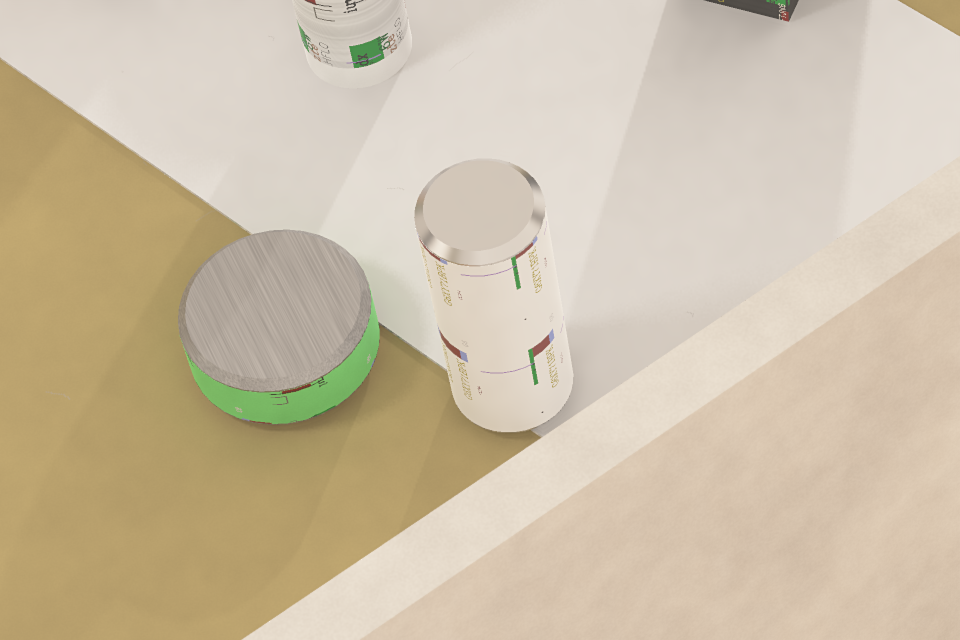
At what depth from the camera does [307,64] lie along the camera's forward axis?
1555 mm

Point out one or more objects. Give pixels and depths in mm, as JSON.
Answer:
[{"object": "can", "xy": [279, 327], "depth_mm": 1429}]

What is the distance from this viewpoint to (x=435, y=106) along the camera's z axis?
1.532 metres

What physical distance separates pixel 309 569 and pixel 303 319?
0.359 ft

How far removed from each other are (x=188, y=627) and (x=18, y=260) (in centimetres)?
21.5

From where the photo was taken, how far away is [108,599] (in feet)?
4.611

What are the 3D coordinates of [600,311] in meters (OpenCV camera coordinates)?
(0.053, -0.004, 1.457)

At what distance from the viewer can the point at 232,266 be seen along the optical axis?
1450mm

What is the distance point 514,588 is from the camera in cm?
90.8

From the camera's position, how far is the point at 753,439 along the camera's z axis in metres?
0.935

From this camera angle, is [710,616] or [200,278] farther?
[200,278]

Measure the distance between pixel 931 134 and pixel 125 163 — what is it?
0.370 meters

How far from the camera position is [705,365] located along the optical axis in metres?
0.911

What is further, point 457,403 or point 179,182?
point 179,182

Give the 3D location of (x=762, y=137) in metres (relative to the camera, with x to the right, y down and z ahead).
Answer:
(0.128, -0.083, 1.501)

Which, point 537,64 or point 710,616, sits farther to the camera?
point 537,64

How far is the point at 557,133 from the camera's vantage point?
151.5cm

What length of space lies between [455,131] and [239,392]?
0.592 ft
